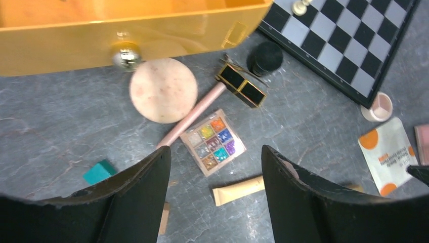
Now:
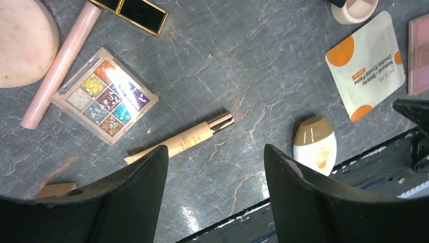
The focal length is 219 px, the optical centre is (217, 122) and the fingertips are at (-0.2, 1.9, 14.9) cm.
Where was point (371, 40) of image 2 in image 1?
[390, 135]
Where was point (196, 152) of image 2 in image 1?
[261, 197]
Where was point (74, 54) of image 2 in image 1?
[204, 109]
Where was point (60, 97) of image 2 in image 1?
[184, 135]
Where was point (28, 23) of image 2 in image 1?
[186, 88]
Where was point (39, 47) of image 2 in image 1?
[187, 102]
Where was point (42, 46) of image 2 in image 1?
[188, 101]
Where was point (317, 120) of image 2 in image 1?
[355, 187]
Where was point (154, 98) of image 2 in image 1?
[243, 148]
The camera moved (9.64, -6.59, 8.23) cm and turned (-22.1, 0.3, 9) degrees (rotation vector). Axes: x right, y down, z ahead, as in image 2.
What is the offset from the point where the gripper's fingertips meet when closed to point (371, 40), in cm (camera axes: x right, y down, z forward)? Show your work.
Match in image 1: (390, 135)
Lens distortion: small
With the camera's turn undone = (390, 135) rotated by (22.1, -0.3, -9) degrees = (395, 18)
Disparity in x = 395 − 371 = 24 px
Pixels from centre = 395 − 217 = 178 px
Depth = (focal length × move right − pixels from centre × move ahead) ÷ disparity = (219 × 9.64 − 178 × 8.23) ÷ 24 = (2111.16 − 1464.94) ÷ 24 = 646.22 ÷ 24 = 26.9 cm
Right of the camera ≈ 19.1 cm
Down from the camera ≈ -10.1 cm
Offset = (right, down, depth) − fingertips = (19.1, -10.1, 26.9) − (-0.2, 1.9, 14.9) = (19.3, -12.0, 12.0) cm
Between the fingers? no
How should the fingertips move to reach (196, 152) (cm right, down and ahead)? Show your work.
Match in image 1: (261, 197)
Lens distortion: small
With the camera's turn undone = (261, 197) rotated by (22.1, -0.3, -9) degrees = (262, 103)
Disparity in x = 262 − 196 = 66 px
Pixels from centre = 262 − 217 = 45 px
Depth = (focal length × move right − pixels from centre × move ahead) ÷ disparity = (219 × 9.64 − 45 × 8.23) ÷ 66 = (2111.16 − 370.35) ÷ 66 = 1740.81 ÷ 66 = 26.4 cm
Right of the camera = (x − centre x) × depth ÷ focal length = (196 − 217) × 26.4 ÷ 219 = -2.5 cm
Down from the camera = (y − centre y) × depth ÷ focal length = (152 − 122) × 26.4 ÷ 219 = 3.6 cm
Offset = (right, down, depth) − fingertips = (-2.5, 3.6, 26.4) − (-0.2, 1.9, 14.9) = (-2.3, 1.7, 11.5) cm
Between the fingers? no
